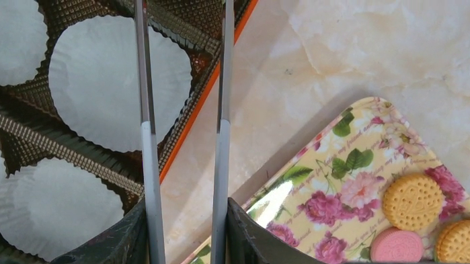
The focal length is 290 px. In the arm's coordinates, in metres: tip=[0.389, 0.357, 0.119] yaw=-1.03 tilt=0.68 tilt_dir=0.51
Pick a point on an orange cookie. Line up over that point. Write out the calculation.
Orange cookie: at (413, 197)
Spot straight below the gripper: (188, 166)
Offset right in the image ≈ 0.187 m
Offset up in the image ≈ -0.023 m
Image right, in the arm's axes = (cos(yaw), sin(yaw)) = (cos(-1.03), sin(-1.03)) = (0.515, -0.857)
Image up, in the arm's axes = (-sin(yaw), cos(yaw)) = (0.857, 0.515)
Move = offset right · image right + offset up · image up = 0.187 · (0.515, -0.857) + (-0.023) · (0.857, 0.515) = (0.077, -0.172) m
New position = tip + move = (0.389, 0.357) + (0.077, -0.172) = (0.466, 0.185) m
Length of the move = √(0.077² + (-0.172)²) = 0.188 m
Lined up before the move (within 0.02 m)? 0.188 ≥ 0.02, so no
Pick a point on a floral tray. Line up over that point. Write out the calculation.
Floral tray: at (317, 205)
Spot straight below the gripper: (188, 166)
Offset right in the image ≈ 0.110 m
Offset up in the image ≈ -0.034 m
Image right, in the arm's axes = (cos(yaw), sin(yaw)) = (cos(-1.03), sin(-1.03)) = (0.515, -0.857)
Image up, in the arm's axes = (-sin(yaw), cos(yaw)) = (0.857, 0.515)
Move = offset right · image right + offset up · image up = 0.110 · (0.515, -0.857) + (-0.034) · (0.857, 0.515) = (0.028, -0.112) m
New position = tip + move = (0.389, 0.357) + (0.028, -0.112) = (0.417, 0.245) m
Length of the move = √(0.028² + (-0.112)²) = 0.115 m
Lined up before the move (within 0.02 m)? 0.115 ≥ 0.02, so no
